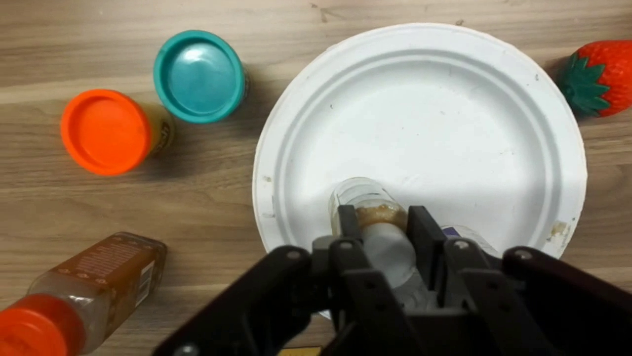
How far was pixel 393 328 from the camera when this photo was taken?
8.0 centimetres

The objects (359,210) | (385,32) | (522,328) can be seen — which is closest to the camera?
(522,328)

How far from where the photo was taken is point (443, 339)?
8.7cm

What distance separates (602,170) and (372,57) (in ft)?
0.59

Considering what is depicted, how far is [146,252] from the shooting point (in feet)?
0.86

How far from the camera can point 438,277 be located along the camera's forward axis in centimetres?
13.5

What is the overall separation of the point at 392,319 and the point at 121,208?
0.26m

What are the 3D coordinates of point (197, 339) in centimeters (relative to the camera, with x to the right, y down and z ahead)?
(-2.8, 3.7, 8.4)

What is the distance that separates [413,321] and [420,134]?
18.0 cm

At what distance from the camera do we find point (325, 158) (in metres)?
0.26

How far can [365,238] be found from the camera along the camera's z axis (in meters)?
0.16

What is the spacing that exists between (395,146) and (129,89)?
0.20m

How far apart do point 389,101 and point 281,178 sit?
92mm

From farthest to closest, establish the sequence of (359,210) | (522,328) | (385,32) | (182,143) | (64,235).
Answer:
1. (64,235)
2. (182,143)
3. (385,32)
4. (359,210)
5. (522,328)

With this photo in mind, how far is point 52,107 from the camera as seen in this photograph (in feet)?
0.88

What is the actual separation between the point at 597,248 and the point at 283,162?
0.23 metres

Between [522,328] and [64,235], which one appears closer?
[522,328]

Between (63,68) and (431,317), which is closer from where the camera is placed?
(431,317)

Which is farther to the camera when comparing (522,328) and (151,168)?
(151,168)

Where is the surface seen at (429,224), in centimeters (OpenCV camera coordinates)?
(4.5, 1.8, 14.7)

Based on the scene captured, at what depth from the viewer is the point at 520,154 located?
0.25 m

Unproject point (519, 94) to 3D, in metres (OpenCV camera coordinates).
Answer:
(0.127, -0.054, 0.228)

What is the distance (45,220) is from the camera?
286mm
